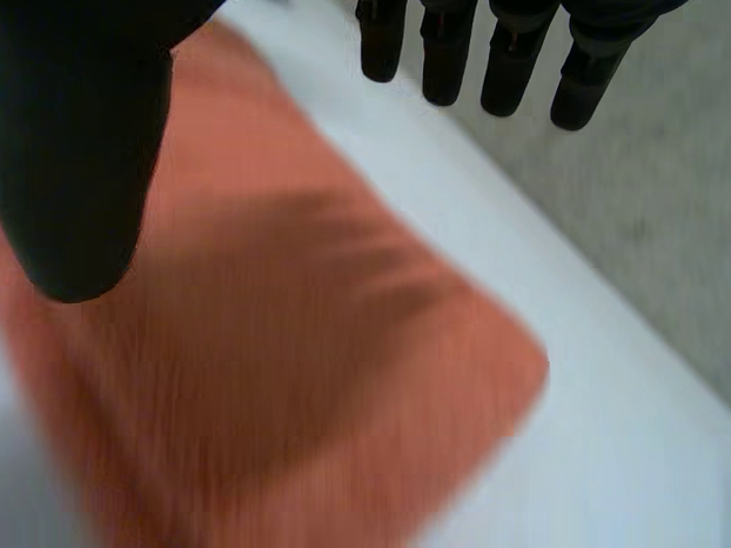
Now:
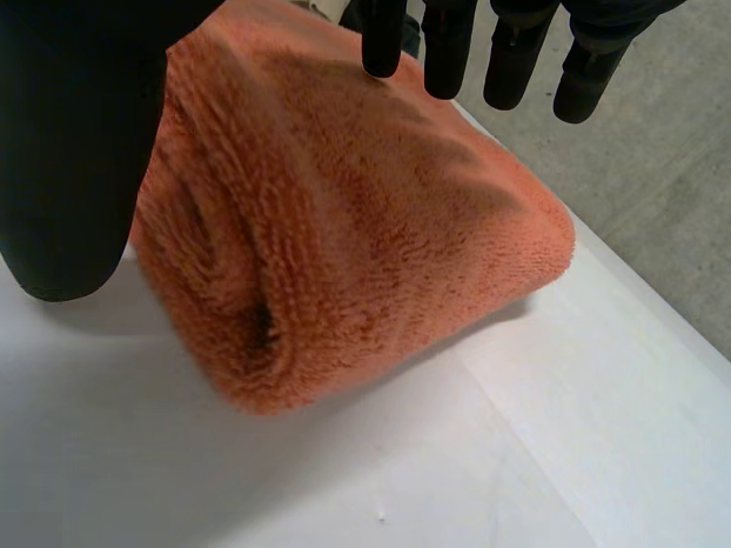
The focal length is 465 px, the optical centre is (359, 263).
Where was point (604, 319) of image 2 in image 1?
[441, 227]
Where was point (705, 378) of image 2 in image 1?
[547, 279]
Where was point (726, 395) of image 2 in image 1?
[564, 293]
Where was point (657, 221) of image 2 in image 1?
[537, 143]
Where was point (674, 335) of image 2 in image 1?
[530, 244]
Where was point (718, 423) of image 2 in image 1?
[535, 312]
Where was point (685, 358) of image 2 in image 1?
[532, 262]
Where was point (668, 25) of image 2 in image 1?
out of view
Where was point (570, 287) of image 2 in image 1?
[412, 199]
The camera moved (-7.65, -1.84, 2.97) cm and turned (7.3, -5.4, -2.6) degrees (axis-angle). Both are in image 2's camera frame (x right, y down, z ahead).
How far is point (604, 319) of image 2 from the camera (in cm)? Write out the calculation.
In image 1: (441, 227)
Lens distortion: small
With the camera's turn undone = (441, 227) rotated by (-7.3, 5.4, 2.6) degrees = (487, 291)
Shift in x = 487 − 604 = -117 px
Pixels from centre = 487 − 359 = 128 px
Depth = (focal length × move right − pixels from centre × move ahead) / shift = (465 × (-7.65) − 128 × 2.97) / (-117) = (-3557.25 − 380.16) / (-117) = -3937.41 / (-117) = 33.7 cm
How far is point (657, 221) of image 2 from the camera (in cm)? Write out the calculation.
In image 1: (537, 143)
Lens distortion: small
With the camera's turn undone = (537, 143) rotated by (-7.3, 5.4, 2.6) degrees = (588, 210)
Shift in x = 588 − 657 = -69 px
Pixels from centre = 588 − 359 = 229 px
Depth = (focal length × move right − pixels from centre × move ahead) / shift = (465 × (-7.65) − 229 × 2.97) / (-69) = (-3557.25 − 680.13) / (-69) = -4237.38 / (-69) = 61.4 cm
